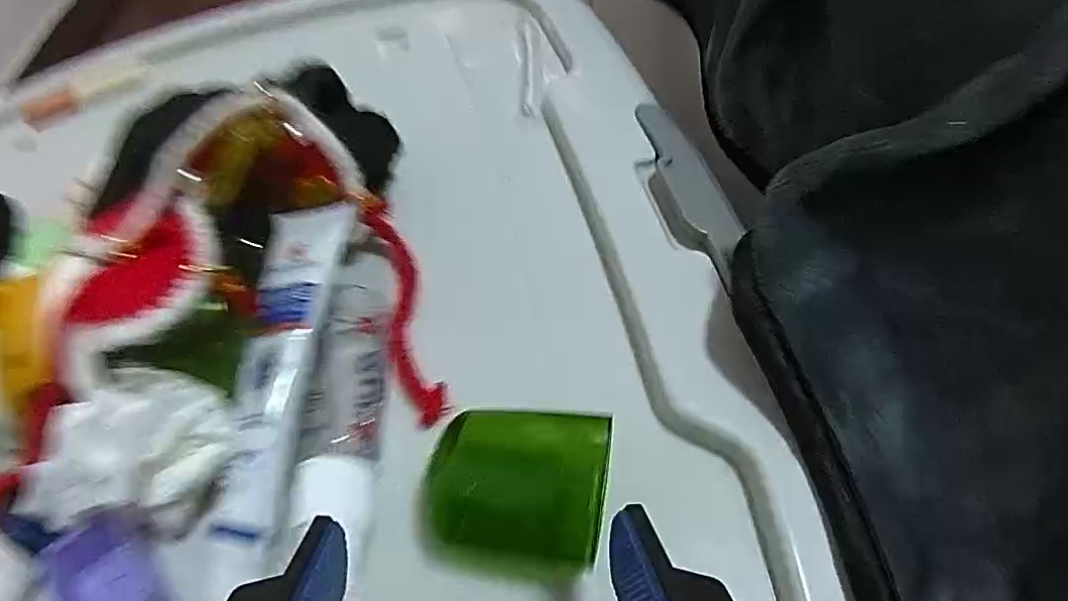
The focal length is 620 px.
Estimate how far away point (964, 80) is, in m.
0.108
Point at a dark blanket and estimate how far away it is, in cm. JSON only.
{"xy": [975, 179], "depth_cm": 11.1}
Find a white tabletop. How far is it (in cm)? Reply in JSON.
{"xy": [523, 240], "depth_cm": 21.0}
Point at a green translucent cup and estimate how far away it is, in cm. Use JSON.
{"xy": [516, 481], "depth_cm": 14.2}
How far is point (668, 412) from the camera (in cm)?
17.0
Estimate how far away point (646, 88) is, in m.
0.243
